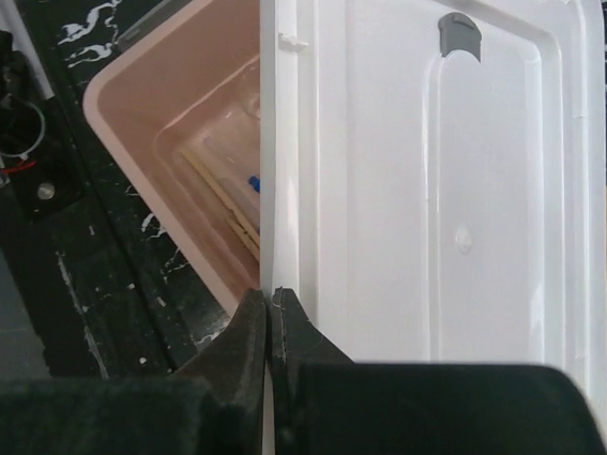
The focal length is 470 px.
Next, the distance between point (161, 450) and point (227, 206).
1: 31.2 cm 2: 44.7 cm
-> 2
Find the depth of point (452, 231).
1: 13.1 cm 2: 19.9 cm
-> 2
Can you measure point (305, 209) to point (2, 247)?
1: 74.4 cm 2: 29.9 cm 3: 117.3 cm 4: 47.2 cm
-> 4
is point (294, 133) closer than 30 cm to the camera
1: No 2: Yes
-> 2
Find the depth of point (515, 348).
1: 33.5 cm 2: 14.1 cm 3: 21.8 cm
-> 3
Which is the more distant of point (227, 206) and point (305, 209)?
1: point (227, 206) 2: point (305, 209)
-> 1
